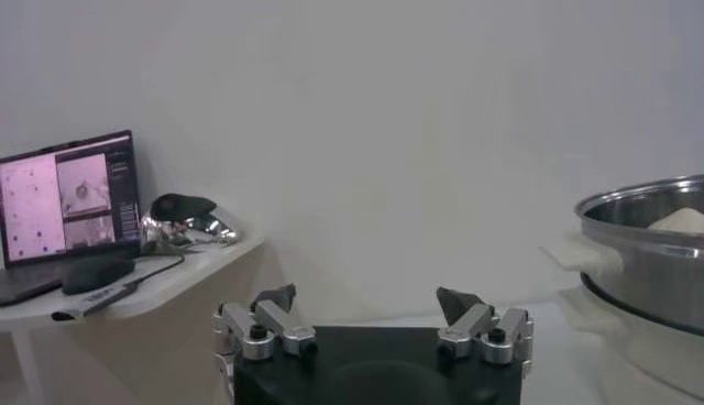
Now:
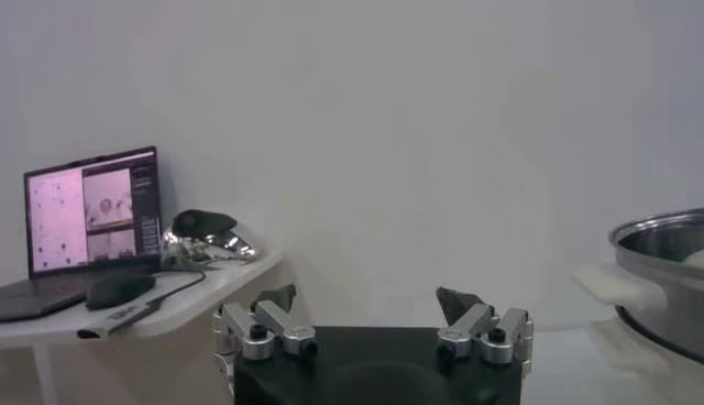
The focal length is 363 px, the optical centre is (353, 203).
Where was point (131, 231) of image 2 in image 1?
[109, 217]
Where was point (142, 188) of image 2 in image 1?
[118, 173]
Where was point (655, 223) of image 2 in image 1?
[619, 195]
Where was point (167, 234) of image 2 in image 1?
[146, 219]
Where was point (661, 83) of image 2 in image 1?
[632, 59]
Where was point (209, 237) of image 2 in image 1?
[189, 220]
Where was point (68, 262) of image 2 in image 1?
[45, 250]
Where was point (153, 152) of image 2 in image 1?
[128, 136]
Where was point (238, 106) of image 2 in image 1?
[214, 87]
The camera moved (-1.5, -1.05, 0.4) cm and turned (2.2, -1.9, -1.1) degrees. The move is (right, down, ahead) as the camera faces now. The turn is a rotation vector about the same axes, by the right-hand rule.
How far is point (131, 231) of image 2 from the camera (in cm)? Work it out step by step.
Match in image 1: (109, 217)
Lens distortion: small
With the camera's turn undone = (109, 217) rotated by (-2.2, 1.9, 1.1) degrees = (125, 226)
Shift in x = 125 - 131 = -6 px, too small to triangulate
Depth by eye ≈ 77.8 cm
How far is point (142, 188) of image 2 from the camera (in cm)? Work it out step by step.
Match in image 1: (118, 173)
Lens distortion: small
With the camera's turn undone = (118, 173) rotated by (-2.2, 1.9, 1.1) degrees = (136, 183)
Shift in x = 136 - 142 = -6 px, too small to triangulate
Depth by eye ≈ 77.5 cm
